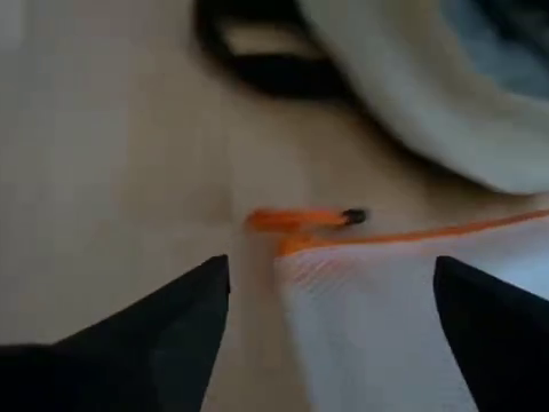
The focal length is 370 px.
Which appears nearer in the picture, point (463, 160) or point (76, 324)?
point (76, 324)

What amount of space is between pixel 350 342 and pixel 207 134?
12.1 cm

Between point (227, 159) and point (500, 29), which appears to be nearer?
point (227, 159)

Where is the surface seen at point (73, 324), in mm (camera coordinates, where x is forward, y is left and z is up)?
(131, 69, -41)

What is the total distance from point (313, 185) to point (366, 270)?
53 millimetres

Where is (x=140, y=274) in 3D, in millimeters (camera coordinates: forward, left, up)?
(147, 52, -27)

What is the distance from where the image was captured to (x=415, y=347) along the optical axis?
0.18m

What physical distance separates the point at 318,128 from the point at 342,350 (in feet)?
0.40

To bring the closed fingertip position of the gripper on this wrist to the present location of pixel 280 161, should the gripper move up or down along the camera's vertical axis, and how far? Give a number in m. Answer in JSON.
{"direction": "up", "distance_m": 0.042}

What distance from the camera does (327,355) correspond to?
165 millimetres

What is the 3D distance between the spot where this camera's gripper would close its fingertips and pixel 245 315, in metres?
0.06

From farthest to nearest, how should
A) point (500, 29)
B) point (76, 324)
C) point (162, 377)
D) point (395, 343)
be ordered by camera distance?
1. point (500, 29)
2. point (395, 343)
3. point (76, 324)
4. point (162, 377)

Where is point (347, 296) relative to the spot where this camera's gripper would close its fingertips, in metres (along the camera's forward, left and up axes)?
(0.072, -0.019, -0.026)

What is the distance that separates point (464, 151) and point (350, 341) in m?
0.14

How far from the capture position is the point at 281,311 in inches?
6.53

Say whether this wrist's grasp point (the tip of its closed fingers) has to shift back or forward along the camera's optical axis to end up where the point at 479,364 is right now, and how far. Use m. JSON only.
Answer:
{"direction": "back", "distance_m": 0.029}

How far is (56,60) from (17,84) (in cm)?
2.0

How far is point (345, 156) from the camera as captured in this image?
0.22 meters

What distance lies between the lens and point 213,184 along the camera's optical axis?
6.91 inches

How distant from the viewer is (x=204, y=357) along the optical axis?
84 mm

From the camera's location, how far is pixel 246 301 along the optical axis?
161 mm

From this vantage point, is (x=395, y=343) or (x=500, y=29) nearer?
(x=395, y=343)

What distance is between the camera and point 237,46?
211mm

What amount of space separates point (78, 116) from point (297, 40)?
139 millimetres

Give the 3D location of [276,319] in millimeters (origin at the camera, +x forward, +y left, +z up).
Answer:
(163, -1, -50)

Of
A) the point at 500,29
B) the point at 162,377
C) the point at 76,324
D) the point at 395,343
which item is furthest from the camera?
the point at 500,29

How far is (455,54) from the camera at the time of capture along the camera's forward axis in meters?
0.21
